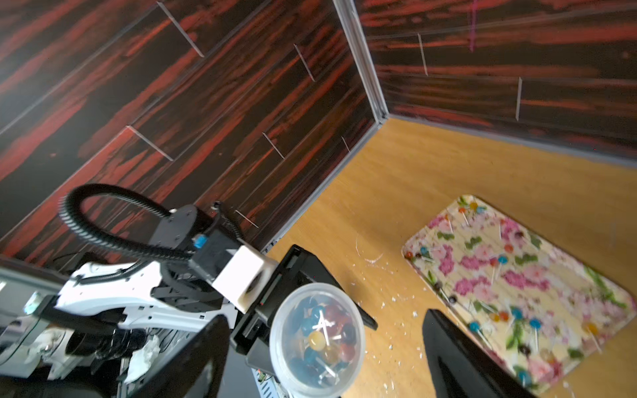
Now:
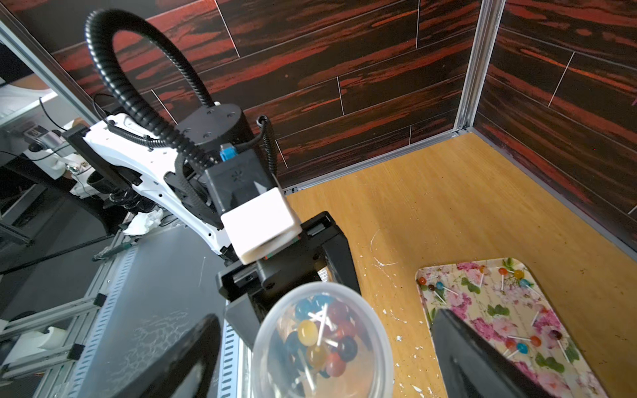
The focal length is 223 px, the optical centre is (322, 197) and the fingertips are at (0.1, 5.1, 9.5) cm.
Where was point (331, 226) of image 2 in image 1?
[301, 252]
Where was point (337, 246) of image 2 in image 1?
[312, 264]
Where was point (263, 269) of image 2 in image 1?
[263, 313]
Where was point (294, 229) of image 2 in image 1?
[268, 266]
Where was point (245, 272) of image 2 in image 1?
[250, 325]
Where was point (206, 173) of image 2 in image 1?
[190, 262]
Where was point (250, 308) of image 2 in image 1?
[261, 347]
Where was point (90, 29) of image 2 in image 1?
[66, 209]
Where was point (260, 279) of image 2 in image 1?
[264, 322]
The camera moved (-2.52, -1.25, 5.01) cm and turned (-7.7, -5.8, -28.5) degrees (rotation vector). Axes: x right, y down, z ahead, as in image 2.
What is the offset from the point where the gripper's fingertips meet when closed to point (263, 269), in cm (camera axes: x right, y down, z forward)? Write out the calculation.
In image 1: (263, 313)
Lens distortion: small, but non-square pixels can throw off triangulation
Depth by eye ≈ 16.3 cm
Right of the camera ≈ -4.3 cm
Down from the camera ≈ 5.0 cm
From the fingertips = (right, down, depth) − fingertips = (-4.3, 5.0, 16.3) − (0.1, 5.1, 9.5) = (-4.4, -0.1, 6.8) cm
If I closed now, would that point be between the fingertips? no
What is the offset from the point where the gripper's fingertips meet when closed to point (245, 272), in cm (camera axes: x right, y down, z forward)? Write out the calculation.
In image 1: (250, 325)
Lens distortion: small, but non-square pixels can throw off triangulation
Depth by eye ≈ 17.1 cm
Right of the camera ≈ -6.0 cm
Down from the camera ≈ 5.4 cm
From the fingertips = (right, down, depth) − fingertips = (-6.0, 5.4, 17.1) − (0.1, 5.1, 9.5) = (-6.1, 0.3, 7.6) cm
If I closed now, would that point be between the fingertips? no
